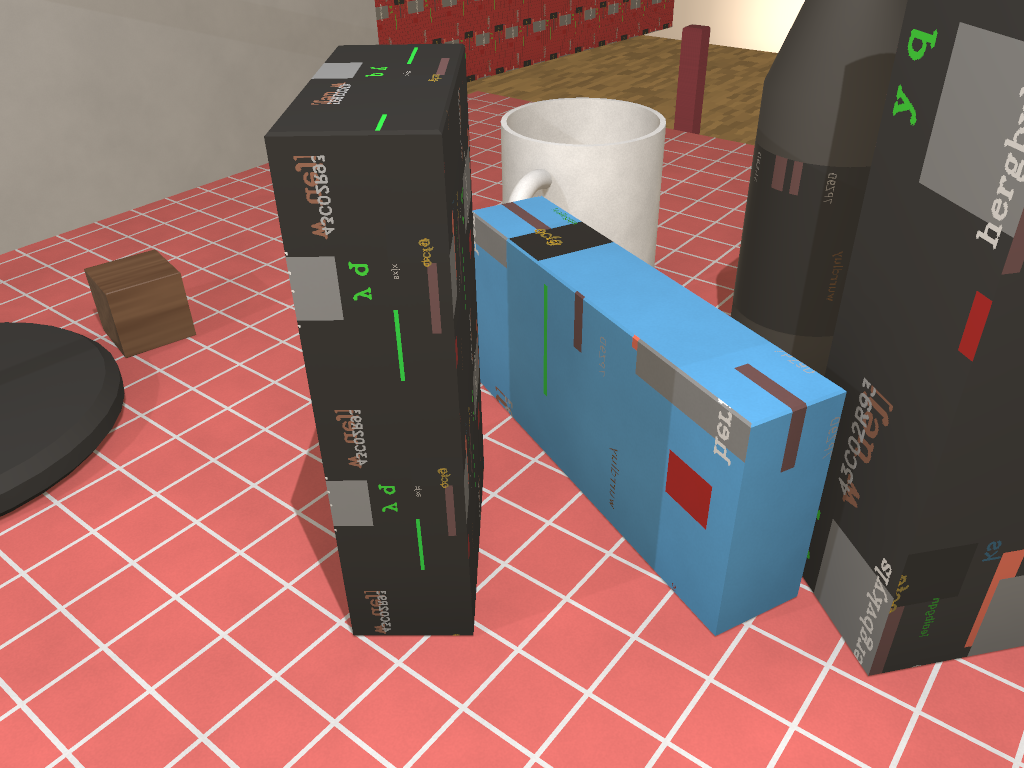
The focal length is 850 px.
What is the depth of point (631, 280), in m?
0.310
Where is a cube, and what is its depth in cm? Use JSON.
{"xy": [141, 302], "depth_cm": 43.1}
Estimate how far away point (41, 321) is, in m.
0.474
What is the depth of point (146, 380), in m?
0.421
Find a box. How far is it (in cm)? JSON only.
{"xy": [656, 408], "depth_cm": 27.7}
